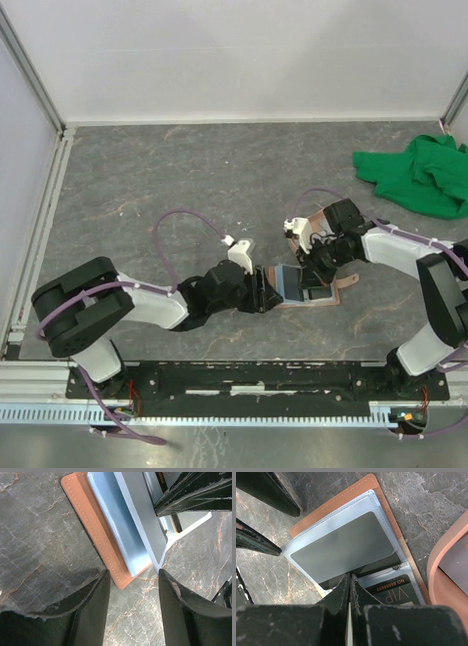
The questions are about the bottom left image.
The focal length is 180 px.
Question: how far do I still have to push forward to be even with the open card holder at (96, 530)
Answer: Approximately 2.7 centimeters

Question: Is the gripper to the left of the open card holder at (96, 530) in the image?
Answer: No

